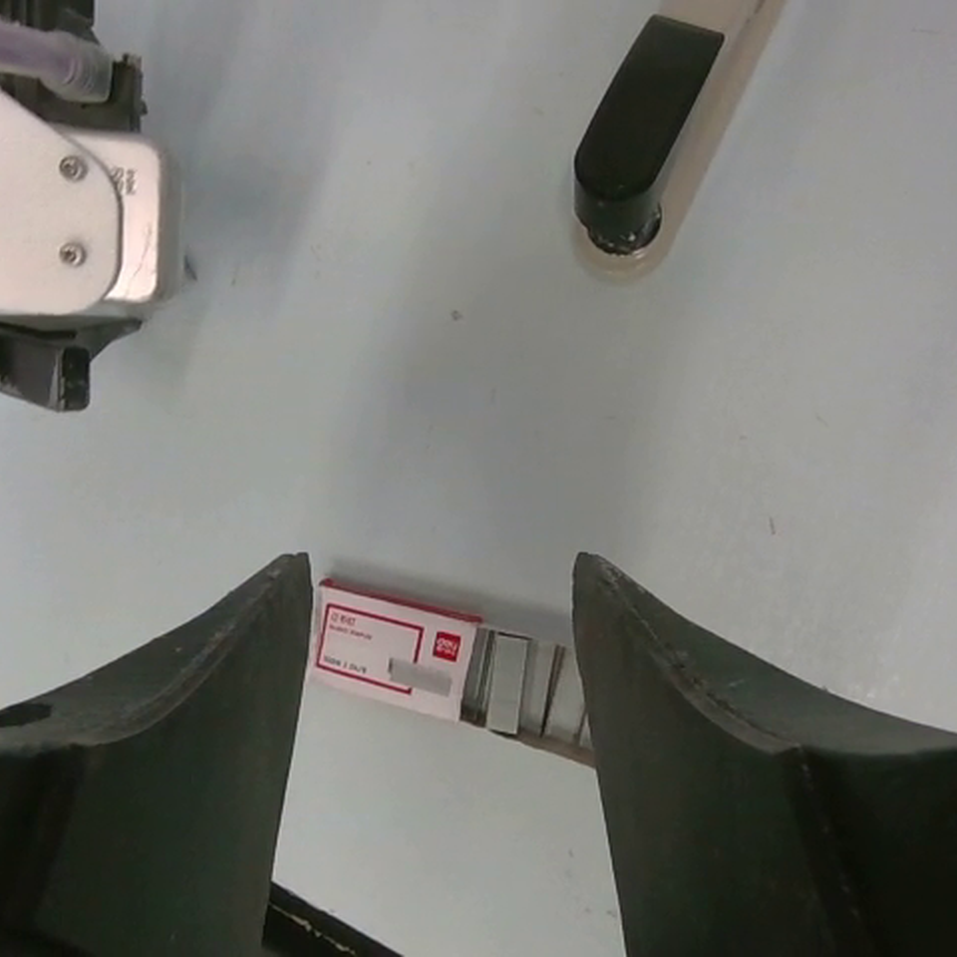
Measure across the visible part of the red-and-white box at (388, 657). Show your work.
True size ≈ 3.8 cm
Opposite edges: (378, 698), (402, 601)
Apparent size = √((402 − 378)² + (698 − 601)²) = 100 px
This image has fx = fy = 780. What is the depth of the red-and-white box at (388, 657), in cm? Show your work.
Depth = focal length × true size ÷ apparent size = 780 × 3.8 ÷ 100 = 29.6 cm
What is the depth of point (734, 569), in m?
0.28
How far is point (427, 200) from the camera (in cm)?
31.9
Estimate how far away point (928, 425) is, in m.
0.26
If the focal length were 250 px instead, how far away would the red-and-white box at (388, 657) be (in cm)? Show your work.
Depth = focal length × true size ÷ apparent size = 250 × 3.8 ÷ 100 = 9.5 cm
